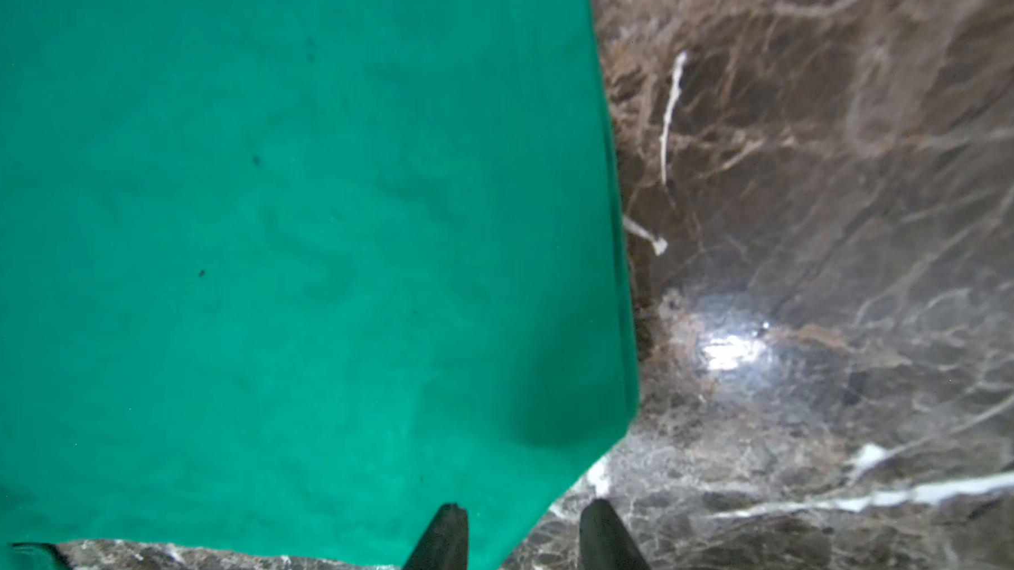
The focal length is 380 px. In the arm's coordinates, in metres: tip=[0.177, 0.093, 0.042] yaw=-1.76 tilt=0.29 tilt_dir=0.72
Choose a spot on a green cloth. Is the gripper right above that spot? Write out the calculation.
Green cloth: pixel (310, 326)
Where the gripper would land: (548, 439)
Error right in the picture ≈ -0.085 m
Error up in the picture ≈ 0.031 m
Picture right, in the arm's axes = (cos(yaw), sin(yaw)) = (cos(-1.76), sin(-1.76)) = (-0.188, -0.982)
Picture up, in the arm's axes = (-sin(yaw), cos(yaw)) = (0.982, -0.188)
Move = error right × picture right + error up × picture up = -0.085 × (-0.188, -0.982) + 0.031 × (0.982, -0.188) = (0.046, 0.078) m
New position = tip + move = (0.177, 0.093) + (0.046, 0.078) = (0.223, 0.171) m
Distance to move = √(0.046² + 0.078²) = 0.091 m
Lined up (within 0.02 m)? 0.091 ≥ 0.02, so no
